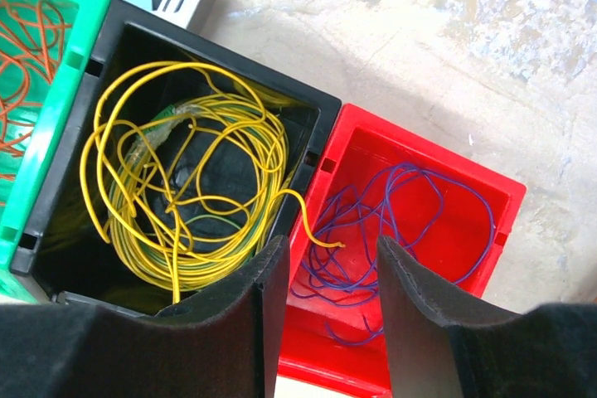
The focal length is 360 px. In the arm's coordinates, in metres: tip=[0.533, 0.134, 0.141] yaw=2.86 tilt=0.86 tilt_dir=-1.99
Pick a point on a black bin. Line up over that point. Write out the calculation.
Black bin: pixel (49, 195)
Going straight down, the gripper lands at: (320, 229)
Offset right in the image ≈ -0.131 m
Offset up in the image ≈ 0.018 m
Image right, in the arm's axes = (cos(yaw), sin(yaw)) = (cos(2.86), sin(2.86)) = (-0.961, 0.278)
Image up, in the arm's axes = (-sin(yaw), cos(yaw)) = (-0.278, -0.961)
Move = offset right × image right + offset up × image up = -0.131 × (-0.961, 0.278) + 0.018 × (-0.278, -0.961) = (0.121, -0.054) m
New position = tip + move = (0.533, 0.134) + (0.121, -0.054) = (0.654, 0.080) m
Length of the move = √(0.121² + (-0.054)²) = 0.133 m
Already lined up (within 0.02 m)? 0.133 ≥ 0.02, so no
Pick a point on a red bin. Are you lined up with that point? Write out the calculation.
Red bin: pixel (510, 199)
Going straight down, the gripper lands at: (320, 229)
Offset right in the image ≈ 0.112 m
Offset up in the image ≈ 0.016 m
Image right, in the arm's axes = (cos(yaw), sin(yaw)) = (cos(2.86), sin(2.86)) = (-0.961, 0.278)
Image up, in the arm's axes = (-sin(yaw), cos(yaw)) = (-0.278, -0.961)
Move = offset right × image right + offset up × image up = 0.112 × (-0.961, 0.278) + 0.016 × (-0.278, -0.961) = (-0.112, 0.016) m
New position = tip + move = (0.533, 0.134) + (-0.112, 0.016) = (0.421, 0.150) m
Length of the move = √((-0.112)² + 0.016²) = 0.113 m
Lined up (within 0.02 m)? 0.113 ≥ 0.02, so no
